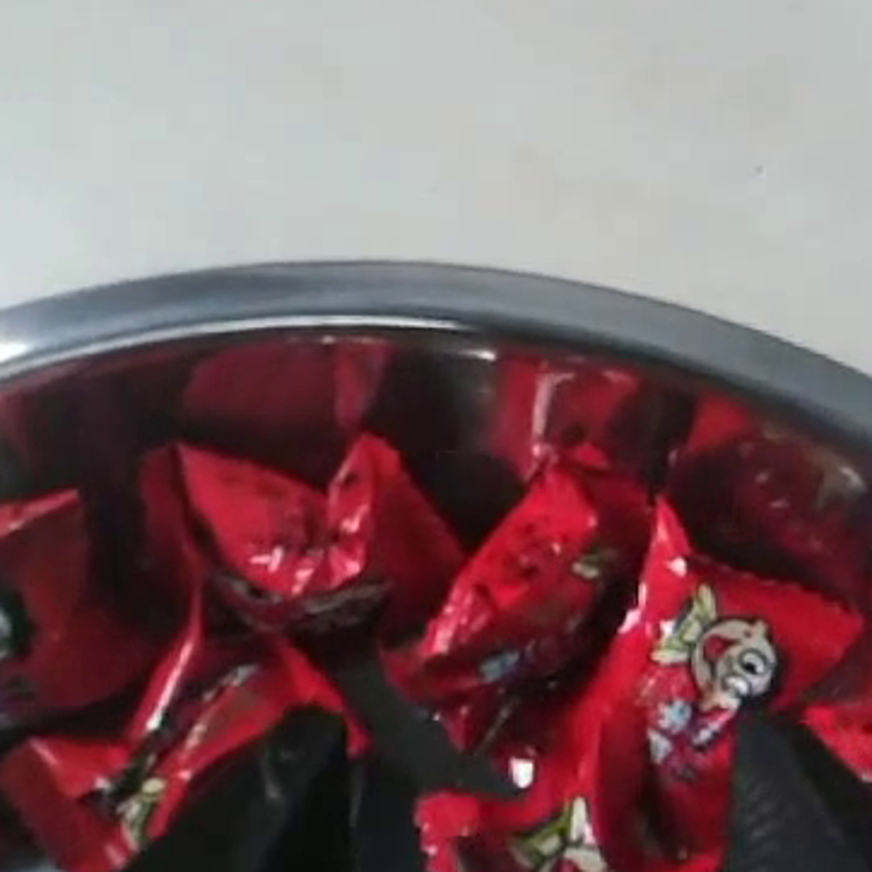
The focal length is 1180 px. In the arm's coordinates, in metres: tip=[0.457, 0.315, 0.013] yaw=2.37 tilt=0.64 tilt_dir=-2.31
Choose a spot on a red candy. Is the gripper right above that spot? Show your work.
Red candy: pixel (1, 610)
Spot straight below the gripper: (546, 793)
Error right in the picture ≈ -0.059 m
Error up in the picture ≈ 0.018 m
Picture right, in the arm's axes = (cos(yaw), sin(yaw)) = (cos(2.37), sin(2.37)) = (-0.717, 0.697)
Picture up, in the arm's axes = (-sin(yaw), cos(yaw)) = (-0.697, -0.717)
Move = error right · picture right + error up · picture up = -0.059 · (-0.717, 0.697) + 0.018 · (-0.697, -0.717) = (0.030, -0.054) m
New position = tip + move = (0.457, 0.315) + (0.030, -0.054) = (0.487, 0.261) m
Length of the move = √(0.030² + (-0.054)²) = 0.062 m
Lined up (within 0.02 m)? 0.062 ≥ 0.02, so no
